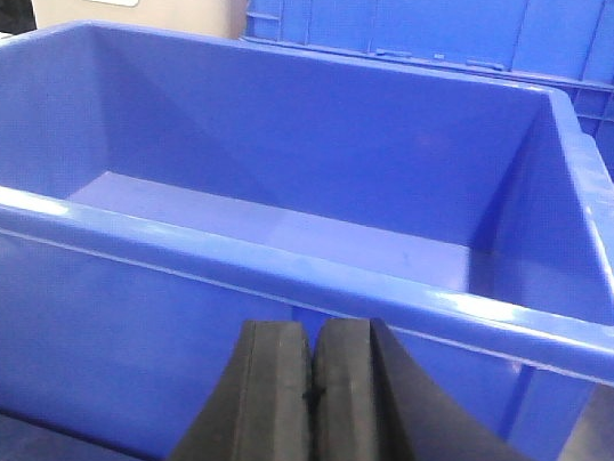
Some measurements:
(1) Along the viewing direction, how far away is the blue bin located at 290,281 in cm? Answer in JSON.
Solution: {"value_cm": 23.1}
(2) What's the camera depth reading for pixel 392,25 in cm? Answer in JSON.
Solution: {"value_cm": 54.7}
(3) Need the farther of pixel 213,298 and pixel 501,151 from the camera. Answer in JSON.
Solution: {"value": "pixel 501,151"}
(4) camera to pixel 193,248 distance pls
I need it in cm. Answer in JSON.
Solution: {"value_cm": 23.8}
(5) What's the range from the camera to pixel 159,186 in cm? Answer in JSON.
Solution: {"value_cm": 62.3}
